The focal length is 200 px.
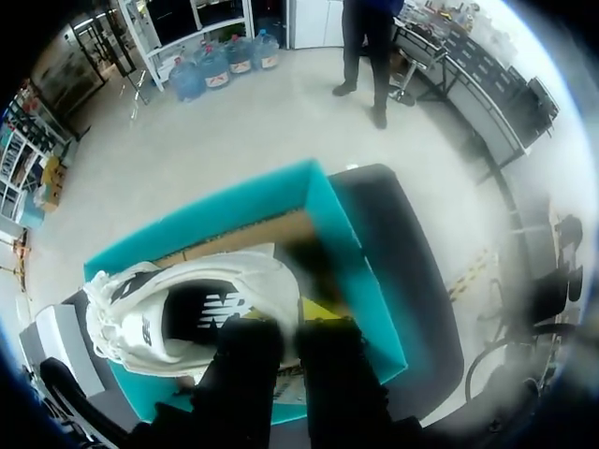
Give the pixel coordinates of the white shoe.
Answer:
(188, 313)

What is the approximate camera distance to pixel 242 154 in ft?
4.25

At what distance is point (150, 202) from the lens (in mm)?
1194

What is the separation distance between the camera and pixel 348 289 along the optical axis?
289 millimetres

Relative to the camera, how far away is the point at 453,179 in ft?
4.32

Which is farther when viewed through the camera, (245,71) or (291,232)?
(245,71)

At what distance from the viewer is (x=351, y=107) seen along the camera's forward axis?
146.3 centimetres

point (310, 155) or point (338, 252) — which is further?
point (310, 155)

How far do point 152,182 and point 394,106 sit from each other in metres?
2.30

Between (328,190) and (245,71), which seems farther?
(245,71)

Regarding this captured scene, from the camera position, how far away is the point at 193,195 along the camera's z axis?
3.980 feet

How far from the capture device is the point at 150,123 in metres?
1.40

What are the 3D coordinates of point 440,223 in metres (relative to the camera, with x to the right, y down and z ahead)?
(1.123, -0.028, 1.204)

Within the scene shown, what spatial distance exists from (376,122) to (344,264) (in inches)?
64.51

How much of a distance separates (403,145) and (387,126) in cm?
22.4

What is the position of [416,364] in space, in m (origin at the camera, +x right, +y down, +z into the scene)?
(0.275, 0.306, 0.293)

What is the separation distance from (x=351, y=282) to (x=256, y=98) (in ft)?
5.72

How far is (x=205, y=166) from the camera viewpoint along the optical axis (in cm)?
127.0
